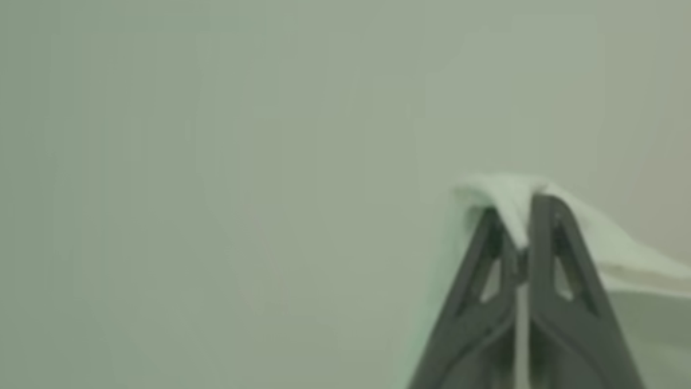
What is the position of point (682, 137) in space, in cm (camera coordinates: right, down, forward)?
(17.2, -3.0, 30.7)

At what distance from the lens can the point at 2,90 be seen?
0.33m

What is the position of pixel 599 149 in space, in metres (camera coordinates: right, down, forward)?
(0.126, -0.023, 0.308)

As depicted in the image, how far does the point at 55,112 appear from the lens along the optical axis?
32.3cm

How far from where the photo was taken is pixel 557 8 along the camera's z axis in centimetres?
29.9

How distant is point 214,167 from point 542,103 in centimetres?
15.6

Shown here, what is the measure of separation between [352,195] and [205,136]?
0.231 ft

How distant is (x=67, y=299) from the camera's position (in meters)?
0.31

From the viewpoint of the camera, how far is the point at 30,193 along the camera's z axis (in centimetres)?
32.2

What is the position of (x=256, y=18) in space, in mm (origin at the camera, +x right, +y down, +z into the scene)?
(-38, -80, 315)

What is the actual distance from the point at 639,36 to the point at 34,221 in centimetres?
29.0

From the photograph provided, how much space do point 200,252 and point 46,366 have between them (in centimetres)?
7.5

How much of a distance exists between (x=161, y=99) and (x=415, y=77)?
0.11 m

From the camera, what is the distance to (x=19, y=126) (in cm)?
32.4

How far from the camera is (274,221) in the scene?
0.32 meters

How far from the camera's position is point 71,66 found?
323 mm

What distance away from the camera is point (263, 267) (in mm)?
320

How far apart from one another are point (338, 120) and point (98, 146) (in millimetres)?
105
